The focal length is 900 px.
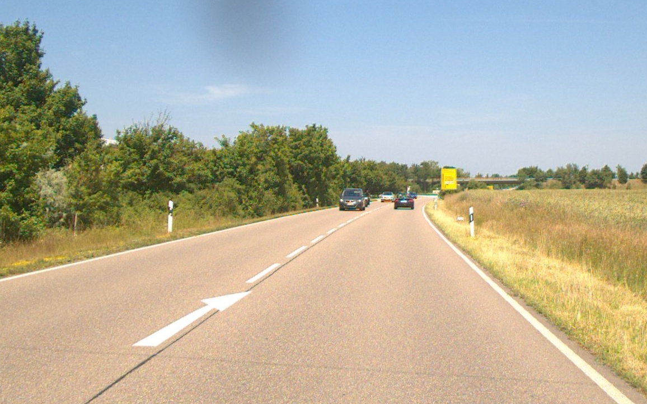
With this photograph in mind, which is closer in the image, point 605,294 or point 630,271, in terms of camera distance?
point 605,294

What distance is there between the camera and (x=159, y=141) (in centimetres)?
4551

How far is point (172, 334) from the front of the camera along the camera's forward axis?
965 centimetres

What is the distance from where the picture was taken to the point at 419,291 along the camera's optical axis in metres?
13.9

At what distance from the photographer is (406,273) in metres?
17.0

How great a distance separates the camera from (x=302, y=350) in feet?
28.8

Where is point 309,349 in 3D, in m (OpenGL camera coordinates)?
(-0.13, -1.36, -8.81)

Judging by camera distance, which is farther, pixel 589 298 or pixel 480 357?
pixel 589 298

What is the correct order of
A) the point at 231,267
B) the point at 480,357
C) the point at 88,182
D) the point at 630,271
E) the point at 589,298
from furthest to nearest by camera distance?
1. the point at 88,182
2. the point at 231,267
3. the point at 630,271
4. the point at 589,298
5. the point at 480,357

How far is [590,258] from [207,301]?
977 cm

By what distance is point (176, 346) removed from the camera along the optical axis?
8931 millimetres

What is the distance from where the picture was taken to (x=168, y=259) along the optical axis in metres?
19.7

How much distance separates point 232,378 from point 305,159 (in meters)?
72.2

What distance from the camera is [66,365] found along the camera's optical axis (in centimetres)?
800

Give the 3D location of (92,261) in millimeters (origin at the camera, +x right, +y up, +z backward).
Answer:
(-4744, -1168, -19239)

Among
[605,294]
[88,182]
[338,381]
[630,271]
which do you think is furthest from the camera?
[88,182]

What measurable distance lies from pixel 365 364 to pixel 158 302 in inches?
198

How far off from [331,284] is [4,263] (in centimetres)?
677

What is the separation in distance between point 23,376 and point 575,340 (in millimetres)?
5346

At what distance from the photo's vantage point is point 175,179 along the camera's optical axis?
44.8 m

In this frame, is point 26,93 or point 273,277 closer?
point 273,277

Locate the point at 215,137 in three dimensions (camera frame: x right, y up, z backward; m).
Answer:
(-6.51, 3.75, -55.91)

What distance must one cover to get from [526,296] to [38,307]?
6694 millimetres
